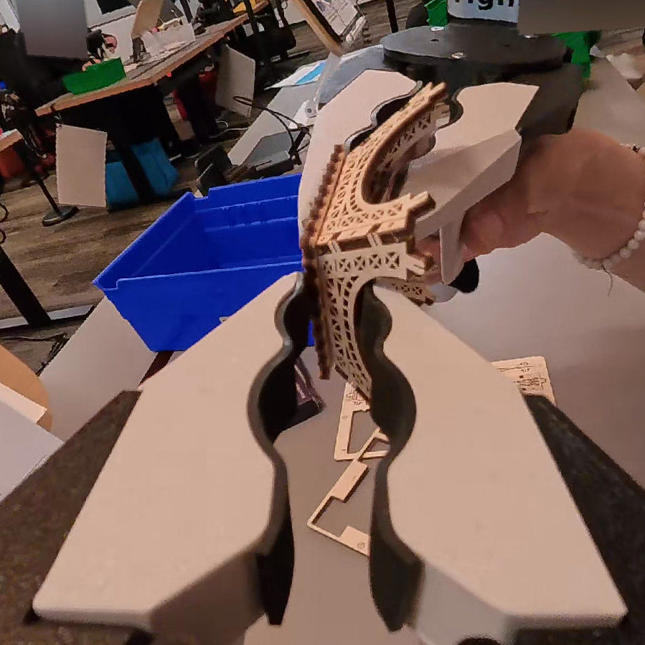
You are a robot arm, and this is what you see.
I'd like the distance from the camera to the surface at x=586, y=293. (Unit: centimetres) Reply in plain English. Approximately 51.1 centimetres.
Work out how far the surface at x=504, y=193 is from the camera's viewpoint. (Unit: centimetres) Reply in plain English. About 22.5 centimetres from the camera.
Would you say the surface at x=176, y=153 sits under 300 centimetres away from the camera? No.
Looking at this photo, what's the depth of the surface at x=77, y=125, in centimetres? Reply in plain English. 342.3 centimetres or so.
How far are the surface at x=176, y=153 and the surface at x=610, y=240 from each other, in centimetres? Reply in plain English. Close to 413.9 centimetres.
